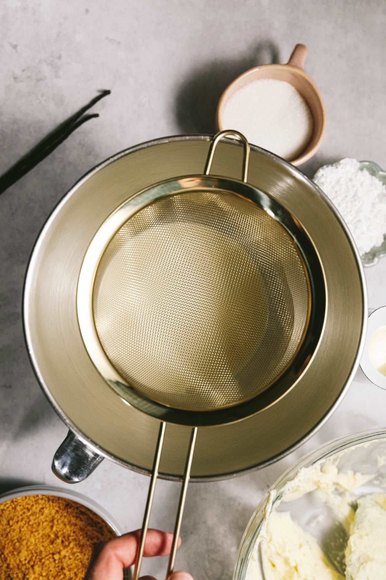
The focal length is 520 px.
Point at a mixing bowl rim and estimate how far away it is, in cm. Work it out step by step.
Location: (57, 211)
Opposite edges: (24, 278), (364, 334)
Apparent size = √((364 − 24)² + (334 − 278)²) = 345 px
True size ≈ 21.5 cm
Depth = focal length × true size / apparent size = 520 × 21.5 / 345 = 32.4 cm
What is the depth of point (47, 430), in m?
0.443
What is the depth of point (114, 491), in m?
0.443
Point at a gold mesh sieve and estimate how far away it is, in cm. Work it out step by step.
Location: (200, 301)
Opposite edges: (170, 405), (231, 193)
Apparent size = √((231 − 170)² + (405 − 193)²) = 221 px
True size ≈ 14.4 cm
Depth = focal length × true size / apparent size = 520 × 14.4 / 221 = 33.9 cm
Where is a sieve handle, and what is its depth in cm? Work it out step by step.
Location: (182, 501)
Opposite edges: (167, 577), (195, 427)
Apparent size = √((195 − 167)² + (577 − 427)²) = 153 px
True size ≈ 8.6 cm
Depth = focal length × true size / apparent size = 520 × 8.6 / 153 = 29.2 cm
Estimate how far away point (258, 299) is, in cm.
33.7
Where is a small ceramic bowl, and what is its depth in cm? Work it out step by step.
Location: (299, 84)
Opposite edges: (247, 71), (325, 121)
Apparent size = √((325 − 247)² + (121 − 71)²) = 93 px
True size ≈ 7.5 cm
Depth = focal length × true size / apparent size = 520 × 7.5 / 93 = 41.9 cm
